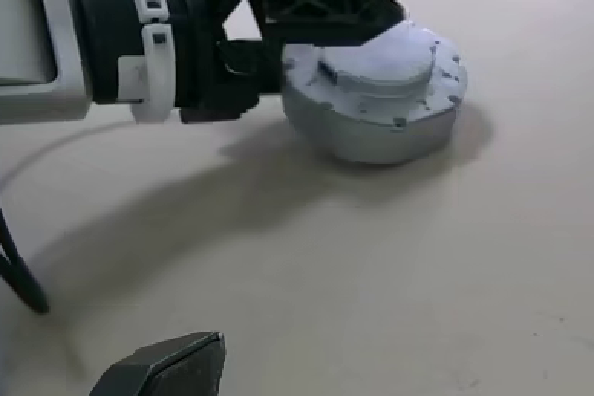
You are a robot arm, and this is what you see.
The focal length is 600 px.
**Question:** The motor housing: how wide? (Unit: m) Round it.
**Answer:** 0.06 metres.

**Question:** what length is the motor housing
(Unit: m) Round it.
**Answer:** 0.09 metres.

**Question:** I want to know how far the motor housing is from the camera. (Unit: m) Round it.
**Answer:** 0.27 metres.

